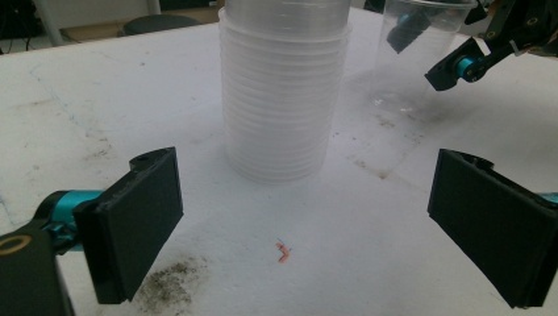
i need the depth for the surface at (330, 191)
Report lengths in mm. Reply in plain English. About 179 millimetres.
I'm trying to figure out if the surface at (75, 112) or the surface at (149, 86) is closer to the camera. Which? Reply in plain English. It looks like the surface at (75, 112) is nearer.
Point to a small pink scrap. It may not be in the frame, in which case answer n/a. (283, 252)
